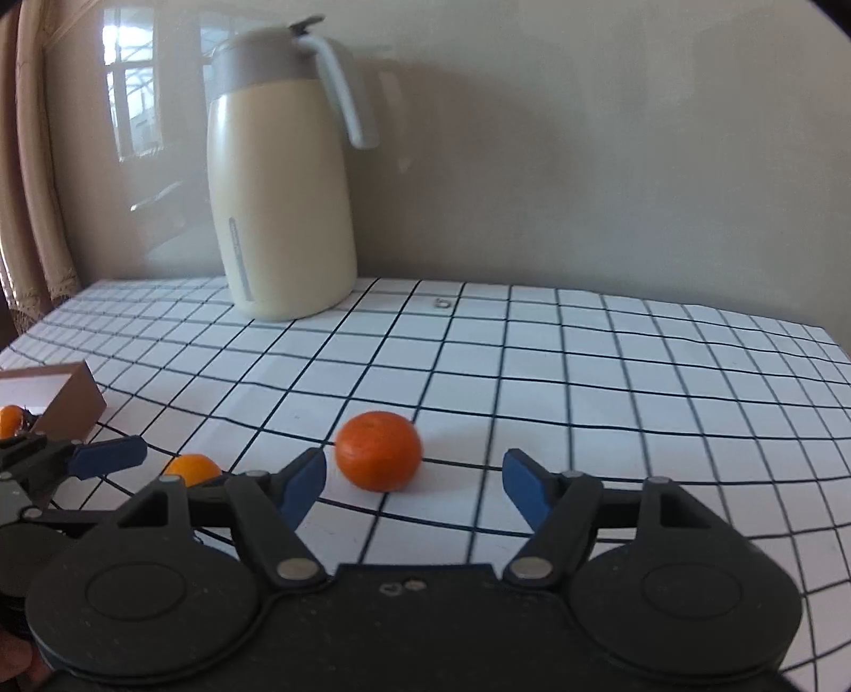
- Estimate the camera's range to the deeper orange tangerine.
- 0.182 m or so.
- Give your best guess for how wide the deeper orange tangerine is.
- Something like 0.045 m.
